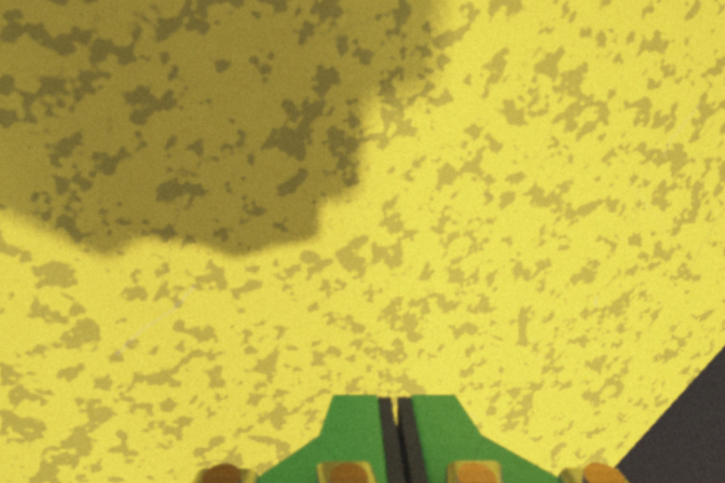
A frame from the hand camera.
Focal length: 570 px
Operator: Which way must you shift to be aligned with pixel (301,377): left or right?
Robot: Left, I think.
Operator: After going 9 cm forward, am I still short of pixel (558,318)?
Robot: no
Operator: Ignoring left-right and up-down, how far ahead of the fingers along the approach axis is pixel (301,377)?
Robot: Estimated 0.041 m.
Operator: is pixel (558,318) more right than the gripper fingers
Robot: yes
